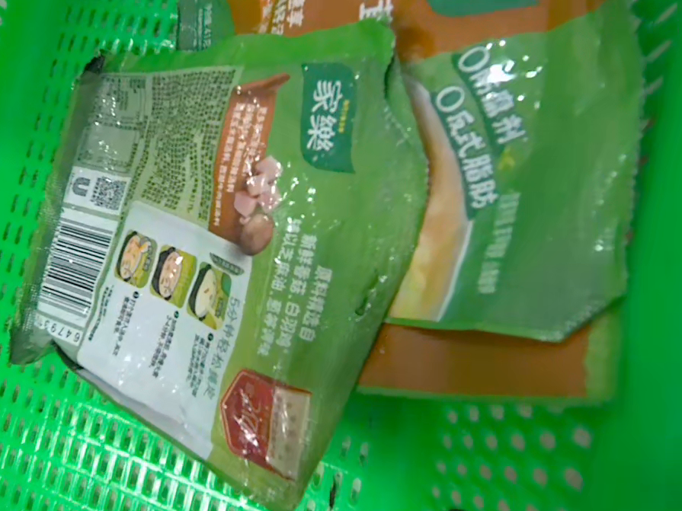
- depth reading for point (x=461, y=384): 118 mm
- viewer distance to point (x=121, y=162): 181 mm
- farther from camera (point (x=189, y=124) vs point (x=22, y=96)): point (x=22, y=96)
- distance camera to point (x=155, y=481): 185 mm
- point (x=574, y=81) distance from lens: 114 mm
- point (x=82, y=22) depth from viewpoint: 206 mm
